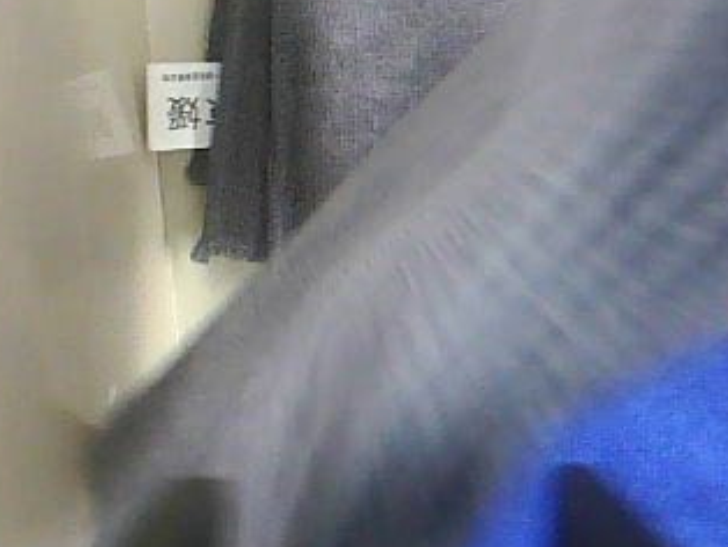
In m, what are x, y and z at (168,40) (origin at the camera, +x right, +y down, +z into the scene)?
(-0.060, -0.072, 0.358)

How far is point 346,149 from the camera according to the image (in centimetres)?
33.4

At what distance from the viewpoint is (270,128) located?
1.139ft

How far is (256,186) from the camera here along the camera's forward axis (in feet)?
1.137

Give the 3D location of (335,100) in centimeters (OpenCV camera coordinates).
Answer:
(-0.8, -5.0, 33.4)

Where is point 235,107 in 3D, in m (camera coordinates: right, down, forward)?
(-0.038, -0.049, 0.345)

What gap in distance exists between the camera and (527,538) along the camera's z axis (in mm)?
343

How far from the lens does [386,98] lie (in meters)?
0.334

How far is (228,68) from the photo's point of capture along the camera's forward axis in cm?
34.6

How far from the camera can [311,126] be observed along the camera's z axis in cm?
33.6

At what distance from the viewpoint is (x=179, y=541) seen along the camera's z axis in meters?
0.100

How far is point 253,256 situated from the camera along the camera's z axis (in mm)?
350
